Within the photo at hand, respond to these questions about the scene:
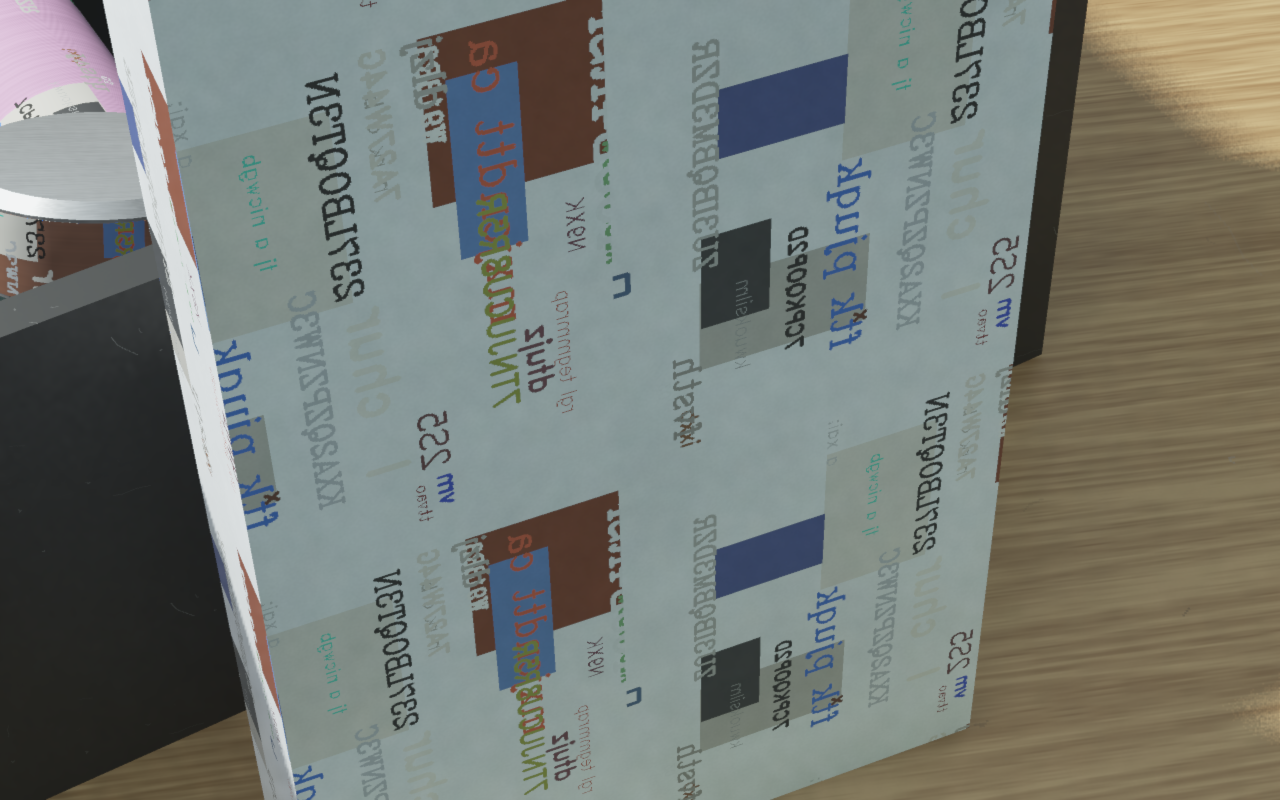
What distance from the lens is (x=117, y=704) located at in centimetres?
71.2

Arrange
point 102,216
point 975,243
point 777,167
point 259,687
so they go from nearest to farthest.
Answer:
point 777,167 → point 975,243 → point 259,687 → point 102,216

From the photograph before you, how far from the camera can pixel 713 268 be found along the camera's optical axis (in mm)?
565

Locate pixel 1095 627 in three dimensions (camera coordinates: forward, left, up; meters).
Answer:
(0.759, -0.136, -0.068)

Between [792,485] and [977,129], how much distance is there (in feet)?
0.35

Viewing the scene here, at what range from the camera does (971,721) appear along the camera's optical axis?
73.5 centimetres

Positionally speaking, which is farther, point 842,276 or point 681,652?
point 681,652

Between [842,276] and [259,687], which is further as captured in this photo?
[259,687]

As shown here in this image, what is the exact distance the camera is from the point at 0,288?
28.37 inches

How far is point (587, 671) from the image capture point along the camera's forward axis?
2.109ft

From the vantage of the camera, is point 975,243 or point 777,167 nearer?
point 777,167

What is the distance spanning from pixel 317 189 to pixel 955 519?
228 mm

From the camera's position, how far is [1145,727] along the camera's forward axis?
732 mm

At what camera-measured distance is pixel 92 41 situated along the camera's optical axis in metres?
0.87

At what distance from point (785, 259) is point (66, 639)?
0.24m

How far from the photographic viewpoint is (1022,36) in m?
0.56

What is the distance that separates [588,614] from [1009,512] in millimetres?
210

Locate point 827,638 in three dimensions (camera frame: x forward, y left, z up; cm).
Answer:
(67.5, -5.0, -6.3)

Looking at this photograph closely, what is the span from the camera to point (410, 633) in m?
0.60

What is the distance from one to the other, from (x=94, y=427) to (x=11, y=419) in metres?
0.02

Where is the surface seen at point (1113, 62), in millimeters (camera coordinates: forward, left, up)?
(955, -178, 127)

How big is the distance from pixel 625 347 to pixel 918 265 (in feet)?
0.24

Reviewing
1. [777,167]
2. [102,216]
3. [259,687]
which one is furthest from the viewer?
[102,216]
